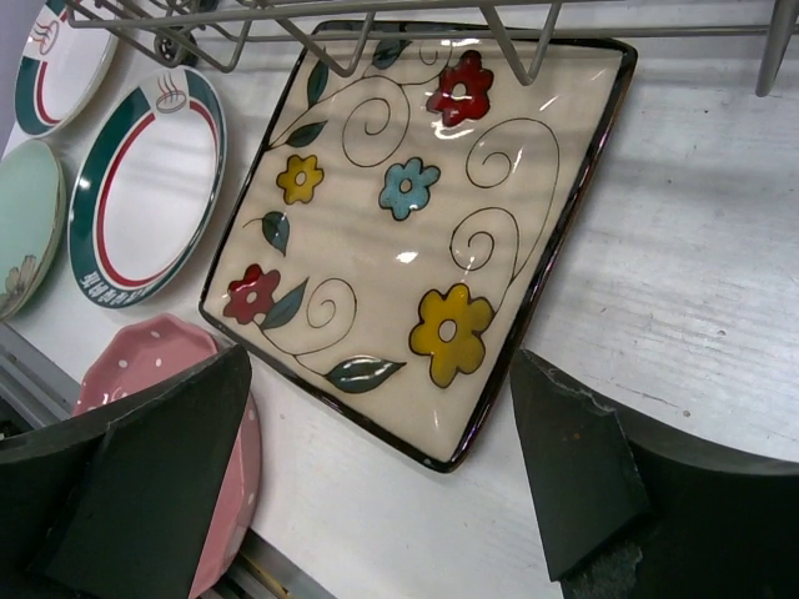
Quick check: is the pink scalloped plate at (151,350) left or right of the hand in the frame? left
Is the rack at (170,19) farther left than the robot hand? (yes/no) yes
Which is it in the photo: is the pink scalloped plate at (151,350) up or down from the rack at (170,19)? down
